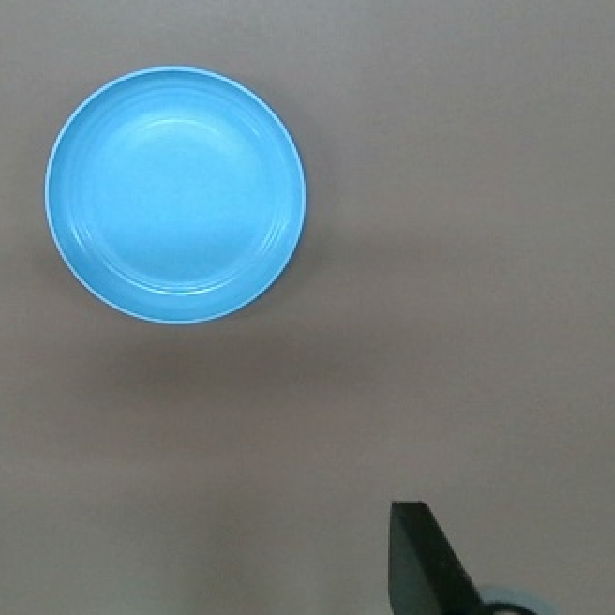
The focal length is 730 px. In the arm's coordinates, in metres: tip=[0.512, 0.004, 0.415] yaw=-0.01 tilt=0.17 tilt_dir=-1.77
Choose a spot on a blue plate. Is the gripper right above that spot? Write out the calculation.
Blue plate: at (173, 169)
Where the gripper would land: (226, 189)
Gap right in the picture ≈ -0.040 m
Gap up in the picture ≈ 0.016 m
Picture right, in the arm's axes = (cos(yaw), sin(yaw)) = (cos(-0.01), sin(-0.01)) = (1.000, -0.010)
Picture up, in the arm's axes = (-sin(yaw), cos(yaw)) = (0.010, 1.000)
Move = gap right * picture right + gap up * picture up = -0.040 * (1.000, -0.010) + 0.016 * (0.010, 1.000) = (-0.040, 0.016) m
Target = tip + move = (0.512, 0.004) + (-0.040, 0.016) = (0.472, 0.020) m
Distance to move = sqrt((-0.040)^2 + 0.016^2) = 0.043 m
Lined up (within 0.02 m)? 0.043 >= 0.02, so no
